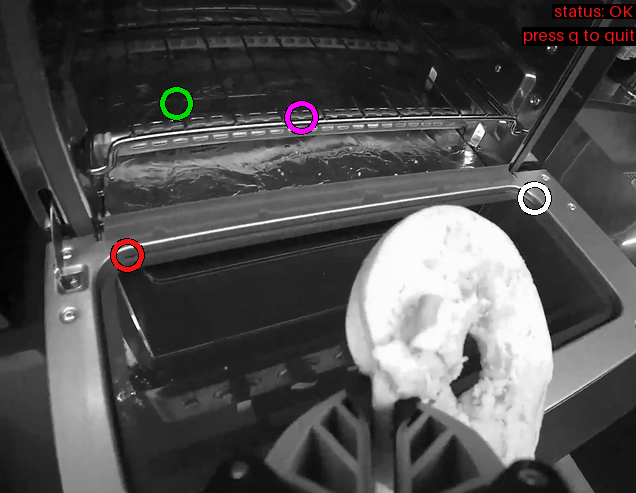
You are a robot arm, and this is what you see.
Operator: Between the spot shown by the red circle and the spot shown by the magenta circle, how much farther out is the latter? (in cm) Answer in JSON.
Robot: {"result_cm": 9.3}
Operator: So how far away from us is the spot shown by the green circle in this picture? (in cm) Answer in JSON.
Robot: {"result_cm": 33.3}
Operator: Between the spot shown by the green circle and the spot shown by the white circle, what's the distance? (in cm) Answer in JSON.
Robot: {"result_cm": 31.6}
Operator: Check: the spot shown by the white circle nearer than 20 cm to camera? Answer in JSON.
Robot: {"result": false}
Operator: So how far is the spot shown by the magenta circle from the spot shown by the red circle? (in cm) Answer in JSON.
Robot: {"result_cm": 16.9}
